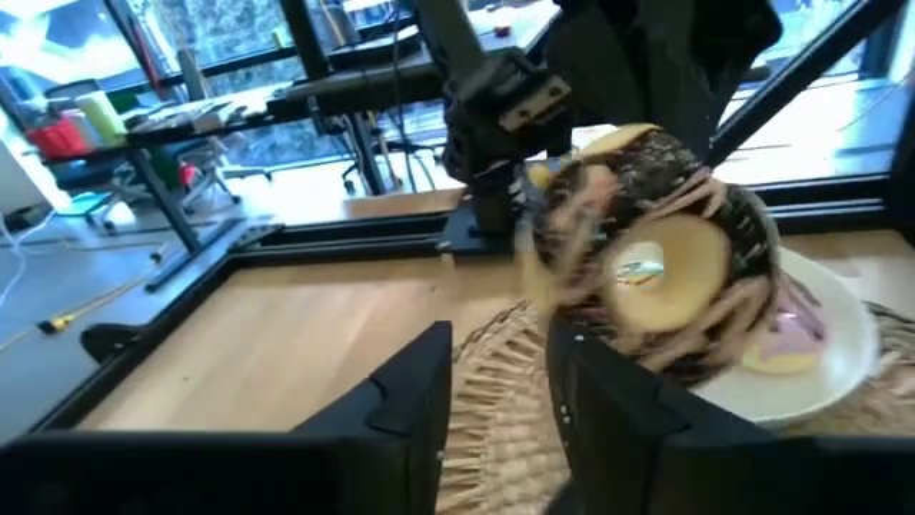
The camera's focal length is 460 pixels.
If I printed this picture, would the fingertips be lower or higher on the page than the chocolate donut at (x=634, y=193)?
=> The fingertips are lower in the picture.
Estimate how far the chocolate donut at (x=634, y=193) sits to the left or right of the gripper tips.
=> That's 3.8 centimeters right.
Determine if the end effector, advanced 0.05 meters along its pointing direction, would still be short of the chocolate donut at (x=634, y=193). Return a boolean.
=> false
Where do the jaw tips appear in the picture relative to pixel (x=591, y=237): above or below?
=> The jaw tips appear below pixel (x=591, y=237) in the picture.
